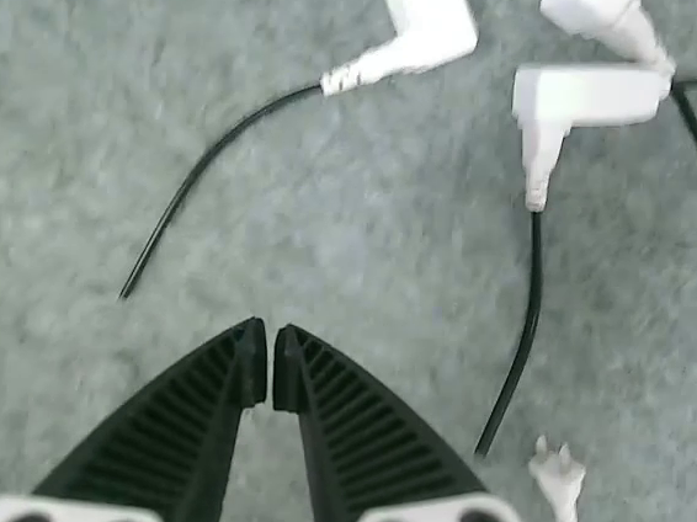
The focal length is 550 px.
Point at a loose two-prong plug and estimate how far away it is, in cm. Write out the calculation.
Pixel: (554, 477)
Endpoints: (543, 495), (584, 475)
Apparent size = √((584 - 543)² + (495 - 475)²) = 46 px
Actual size ≈ 2.3 cm
Distance = focal length × actual size / apparent size = 550 × 2.3 / 46 = 27.5 cm
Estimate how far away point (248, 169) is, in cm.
23.7
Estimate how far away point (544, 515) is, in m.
0.294
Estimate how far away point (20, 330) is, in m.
0.245
